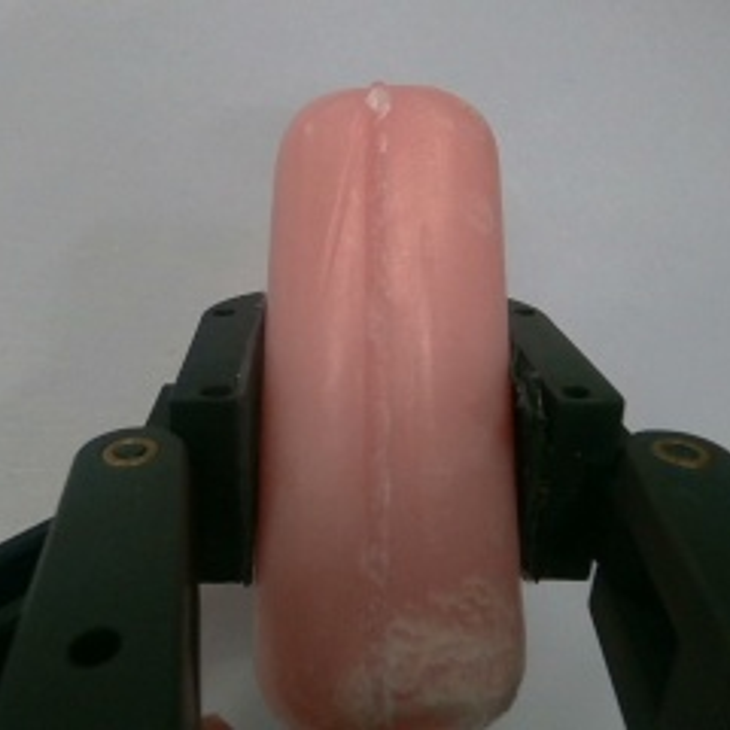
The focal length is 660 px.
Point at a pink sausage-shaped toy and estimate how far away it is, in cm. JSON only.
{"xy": [390, 615], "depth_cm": 7.4}
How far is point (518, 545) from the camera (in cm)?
8.3
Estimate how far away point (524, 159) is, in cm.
14.8
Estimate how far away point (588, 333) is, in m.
0.141
